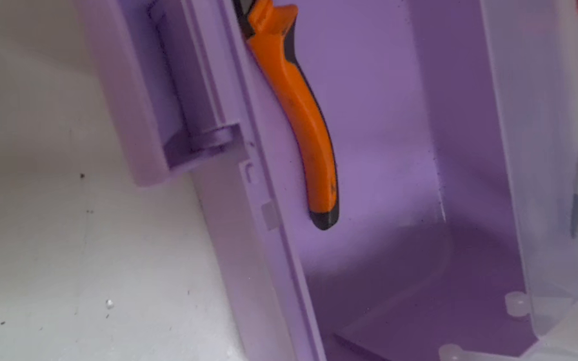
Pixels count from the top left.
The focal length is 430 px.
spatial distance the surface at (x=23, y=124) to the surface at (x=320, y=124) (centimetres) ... 11.5
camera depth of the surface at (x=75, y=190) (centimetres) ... 15.3
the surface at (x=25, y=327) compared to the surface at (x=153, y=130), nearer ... surface at (x=153, y=130)
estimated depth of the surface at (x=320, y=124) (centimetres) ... 19.1
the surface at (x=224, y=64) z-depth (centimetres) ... 10.7
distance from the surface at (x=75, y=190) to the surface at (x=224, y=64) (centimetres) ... 8.3
